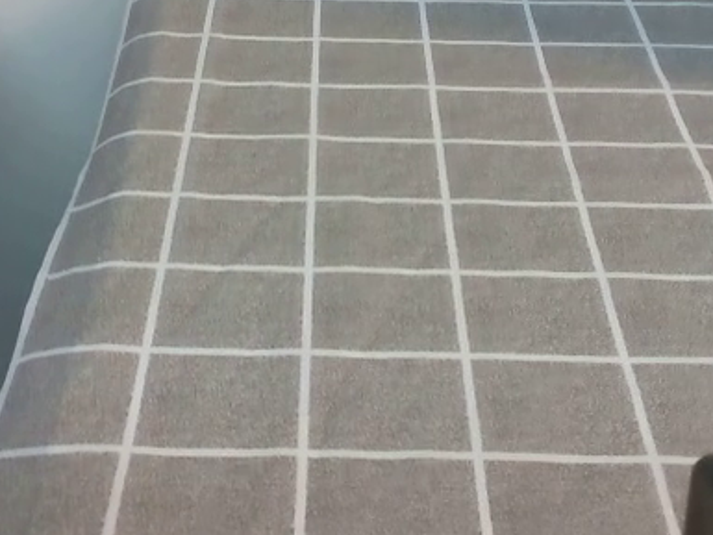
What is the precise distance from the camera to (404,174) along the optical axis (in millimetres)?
430

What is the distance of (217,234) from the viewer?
0.397 metres

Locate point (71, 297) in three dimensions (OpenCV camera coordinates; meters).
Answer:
(-0.094, 0.010, 0.369)

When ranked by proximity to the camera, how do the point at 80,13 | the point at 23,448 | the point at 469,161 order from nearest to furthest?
1. the point at 23,448
2. the point at 469,161
3. the point at 80,13

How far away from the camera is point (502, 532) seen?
301 millimetres

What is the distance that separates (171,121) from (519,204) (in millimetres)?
145

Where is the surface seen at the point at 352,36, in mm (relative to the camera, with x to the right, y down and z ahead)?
(-2, -107, 516)

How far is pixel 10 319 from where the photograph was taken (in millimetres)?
754

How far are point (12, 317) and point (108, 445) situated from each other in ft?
1.519

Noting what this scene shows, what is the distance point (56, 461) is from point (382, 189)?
166mm

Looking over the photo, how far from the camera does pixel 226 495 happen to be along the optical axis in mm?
307

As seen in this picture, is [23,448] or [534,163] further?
[534,163]

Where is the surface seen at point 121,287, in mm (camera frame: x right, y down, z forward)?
(-78, 7, 372)

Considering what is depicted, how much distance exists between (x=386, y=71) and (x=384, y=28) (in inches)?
1.55

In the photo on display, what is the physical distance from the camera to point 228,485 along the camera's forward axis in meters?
0.310

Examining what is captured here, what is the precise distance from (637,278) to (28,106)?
15.74 inches

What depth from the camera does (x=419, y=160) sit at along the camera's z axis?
0.438 meters

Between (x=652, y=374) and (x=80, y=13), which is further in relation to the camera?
(x=80, y=13)

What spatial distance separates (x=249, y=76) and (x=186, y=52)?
36 millimetres

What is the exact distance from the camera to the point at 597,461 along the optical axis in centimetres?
32.2

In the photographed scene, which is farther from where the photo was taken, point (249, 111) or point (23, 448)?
point (249, 111)

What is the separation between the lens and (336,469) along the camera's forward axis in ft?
1.037

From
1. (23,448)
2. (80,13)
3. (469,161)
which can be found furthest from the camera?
(80,13)
